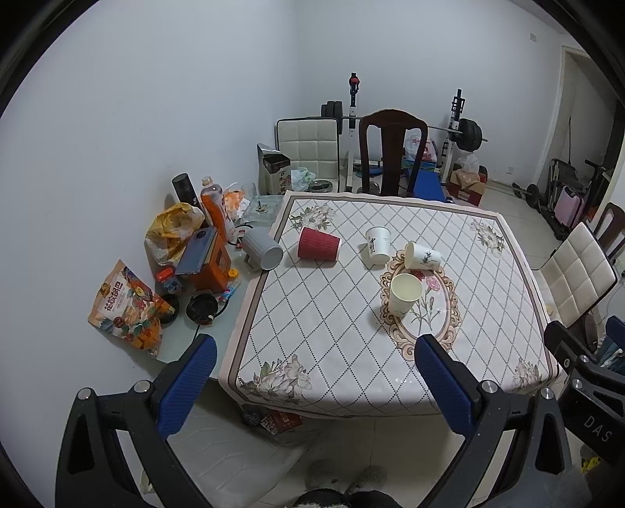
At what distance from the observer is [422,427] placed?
0.881 metres

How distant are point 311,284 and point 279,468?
527mm

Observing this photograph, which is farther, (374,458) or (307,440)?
(374,458)

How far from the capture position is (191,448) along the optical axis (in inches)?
17.10

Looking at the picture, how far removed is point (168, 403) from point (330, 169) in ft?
5.330

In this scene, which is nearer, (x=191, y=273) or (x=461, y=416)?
(x=461, y=416)

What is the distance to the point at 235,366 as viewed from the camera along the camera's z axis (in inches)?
18.99

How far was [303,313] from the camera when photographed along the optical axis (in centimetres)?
56.9

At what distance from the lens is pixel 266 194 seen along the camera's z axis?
1377mm

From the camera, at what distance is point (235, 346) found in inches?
20.37

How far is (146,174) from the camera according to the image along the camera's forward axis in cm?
49.1

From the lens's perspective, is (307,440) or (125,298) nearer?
(125,298)

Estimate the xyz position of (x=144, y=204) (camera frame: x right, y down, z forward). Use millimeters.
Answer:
(-453, -159, 508)

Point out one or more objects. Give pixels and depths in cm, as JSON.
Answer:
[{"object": "red ribbed cup", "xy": [317, 244], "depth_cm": 62.6}, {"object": "snack bag", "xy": [127, 308], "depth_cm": 42.8}, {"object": "diamond-pattern cloth", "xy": [312, 332], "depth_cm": 53.3}, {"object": "grey cup", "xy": [260, 253], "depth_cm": 61.2}, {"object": "orange box", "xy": [205, 266], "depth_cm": 53.7}, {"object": "cream cup", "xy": [404, 293], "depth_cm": 50.3}]

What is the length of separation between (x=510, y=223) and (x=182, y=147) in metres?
2.748

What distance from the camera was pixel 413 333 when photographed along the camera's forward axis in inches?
20.02

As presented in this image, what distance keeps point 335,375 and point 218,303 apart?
0.358 meters

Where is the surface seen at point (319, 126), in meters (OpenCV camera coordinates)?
(0.037, -0.887, 1.359)
